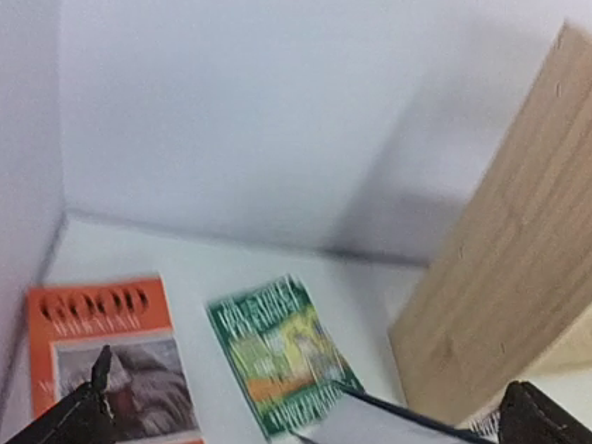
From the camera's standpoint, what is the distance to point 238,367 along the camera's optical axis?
0.561 metres

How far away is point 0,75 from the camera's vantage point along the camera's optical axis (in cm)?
37.2

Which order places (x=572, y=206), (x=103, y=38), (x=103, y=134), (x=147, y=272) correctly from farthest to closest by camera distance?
(x=147, y=272), (x=103, y=134), (x=103, y=38), (x=572, y=206)

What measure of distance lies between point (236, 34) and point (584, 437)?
542 mm

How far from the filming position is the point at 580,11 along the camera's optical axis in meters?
0.523

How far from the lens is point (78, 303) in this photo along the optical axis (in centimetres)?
54.1

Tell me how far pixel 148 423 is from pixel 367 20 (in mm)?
514

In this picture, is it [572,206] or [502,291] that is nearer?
[572,206]

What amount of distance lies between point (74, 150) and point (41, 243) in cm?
13.8

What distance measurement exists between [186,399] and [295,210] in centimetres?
33.4

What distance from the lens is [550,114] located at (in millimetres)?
387

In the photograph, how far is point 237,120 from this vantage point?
610mm

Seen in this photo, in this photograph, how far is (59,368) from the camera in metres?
0.476

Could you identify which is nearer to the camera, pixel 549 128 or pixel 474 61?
pixel 549 128

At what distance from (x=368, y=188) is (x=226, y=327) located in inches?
11.37

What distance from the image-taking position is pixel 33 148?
1.651 ft

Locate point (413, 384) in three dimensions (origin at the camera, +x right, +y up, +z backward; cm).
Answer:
(15.1, -21.4, -59.3)

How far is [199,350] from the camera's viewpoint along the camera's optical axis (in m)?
0.587

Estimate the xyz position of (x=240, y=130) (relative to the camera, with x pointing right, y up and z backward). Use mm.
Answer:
(-74, 120, -621)

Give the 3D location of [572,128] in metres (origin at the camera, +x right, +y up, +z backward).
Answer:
(0.238, 0.075, -0.360)

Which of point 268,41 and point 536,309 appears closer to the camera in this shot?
point 536,309

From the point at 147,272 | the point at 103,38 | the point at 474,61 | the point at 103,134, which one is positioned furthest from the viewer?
the point at 147,272

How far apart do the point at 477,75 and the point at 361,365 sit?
42.0 centimetres
